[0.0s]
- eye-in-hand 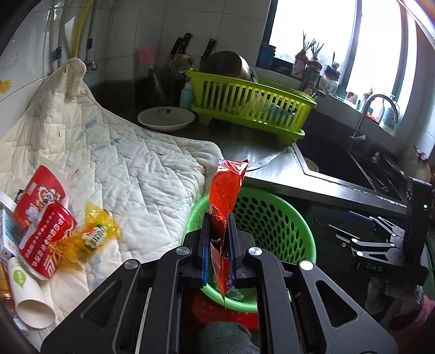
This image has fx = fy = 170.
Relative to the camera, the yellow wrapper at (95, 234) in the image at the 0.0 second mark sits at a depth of 15.3 cm.
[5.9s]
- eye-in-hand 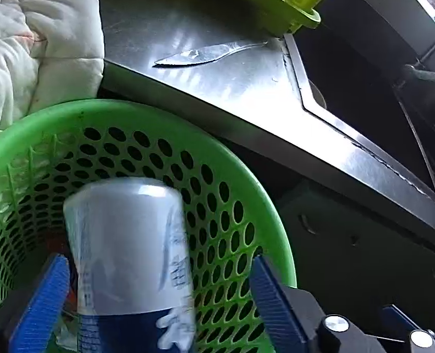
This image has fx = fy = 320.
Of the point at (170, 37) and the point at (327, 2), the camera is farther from the point at (327, 2).
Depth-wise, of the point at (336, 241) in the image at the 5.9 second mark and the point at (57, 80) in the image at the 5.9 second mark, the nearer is the point at (57, 80) in the image at the 5.9 second mark.
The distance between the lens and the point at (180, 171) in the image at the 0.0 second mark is 33.0 cm.
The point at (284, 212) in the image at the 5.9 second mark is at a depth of 40.8 cm.
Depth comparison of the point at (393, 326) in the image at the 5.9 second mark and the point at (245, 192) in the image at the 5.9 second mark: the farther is the point at (245, 192) in the image at the 5.9 second mark.
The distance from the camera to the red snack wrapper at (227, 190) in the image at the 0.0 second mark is 11.0 cm.
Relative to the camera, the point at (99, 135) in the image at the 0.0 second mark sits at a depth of 36.1 cm.
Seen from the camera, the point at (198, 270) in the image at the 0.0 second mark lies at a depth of 6.6 cm.
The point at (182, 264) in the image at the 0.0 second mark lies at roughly 6.8 cm from the camera.
